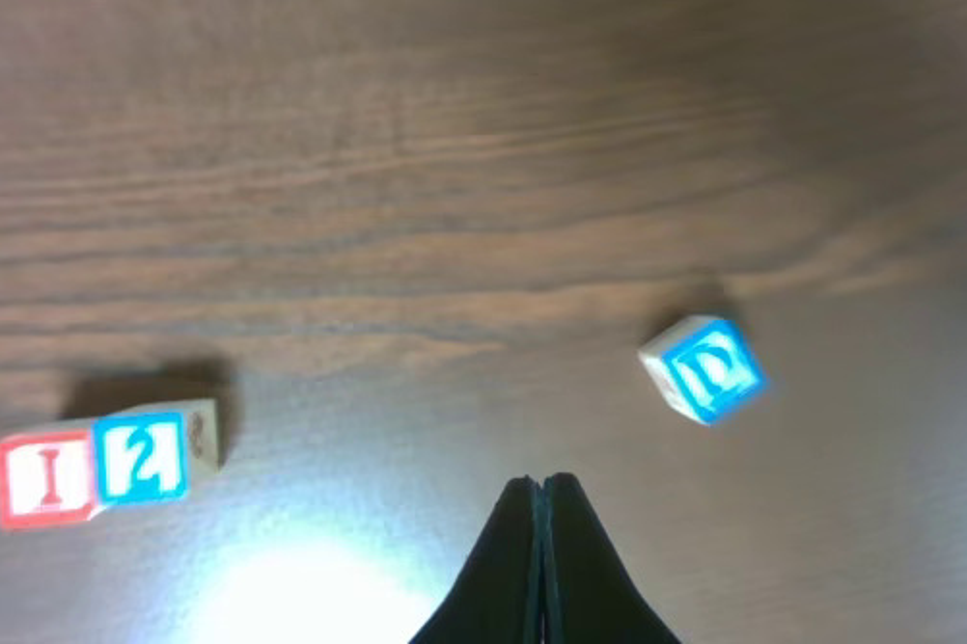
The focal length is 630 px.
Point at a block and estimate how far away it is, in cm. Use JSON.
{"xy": [43, 459], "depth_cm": 21.1}
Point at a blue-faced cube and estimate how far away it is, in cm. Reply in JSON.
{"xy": [699, 361], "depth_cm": 23.5}
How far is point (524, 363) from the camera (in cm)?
25.8
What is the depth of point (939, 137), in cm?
27.9
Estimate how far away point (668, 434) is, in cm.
26.3
